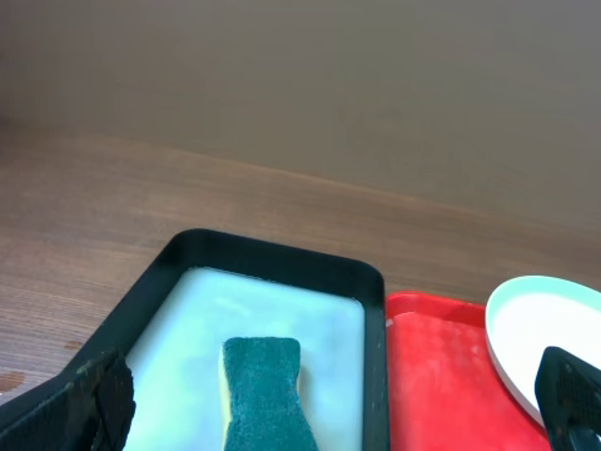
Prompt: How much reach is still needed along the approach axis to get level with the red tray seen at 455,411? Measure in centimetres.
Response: Looking down the gripper's axis, the fingertips are behind the red tray seen at 455,411 by 13.8 centimetres.

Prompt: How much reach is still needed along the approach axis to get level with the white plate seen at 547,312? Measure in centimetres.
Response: Looking down the gripper's axis, the fingertips are behind the white plate seen at 547,312 by 24.8 centimetres.

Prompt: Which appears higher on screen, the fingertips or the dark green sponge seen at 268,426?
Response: In the 2D image, the fingertips appear higher than the dark green sponge seen at 268,426.

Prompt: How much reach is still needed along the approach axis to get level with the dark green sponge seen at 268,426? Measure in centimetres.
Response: Looking down the gripper's axis, the fingertips are behind the dark green sponge seen at 268,426 by 8.6 centimetres.

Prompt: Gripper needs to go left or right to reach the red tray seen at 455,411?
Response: Horizontally, the red tray seen at 455,411 is offset from the gripper to the right.

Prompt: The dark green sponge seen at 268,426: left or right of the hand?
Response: Horizontally, the dark green sponge seen at 268,426 is offset from the gripper to the left.

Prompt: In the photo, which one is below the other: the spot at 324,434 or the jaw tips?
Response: The spot at 324,434 appears below the jaw tips in the photo.

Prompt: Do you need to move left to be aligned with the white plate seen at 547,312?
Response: no

